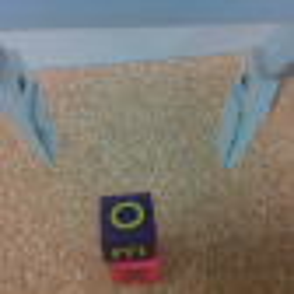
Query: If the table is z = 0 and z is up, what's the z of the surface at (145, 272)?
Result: It's 19 mm up.
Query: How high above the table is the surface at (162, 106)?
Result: Its height is 0 mm.
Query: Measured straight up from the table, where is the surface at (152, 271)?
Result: It's 21 mm up.
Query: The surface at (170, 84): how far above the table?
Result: Its height is 0 mm.
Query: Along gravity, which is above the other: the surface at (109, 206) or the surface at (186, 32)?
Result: The surface at (109, 206) is higher.
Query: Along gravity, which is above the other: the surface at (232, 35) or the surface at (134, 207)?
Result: The surface at (134, 207) is higher.
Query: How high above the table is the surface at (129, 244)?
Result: It's 63 mm up.
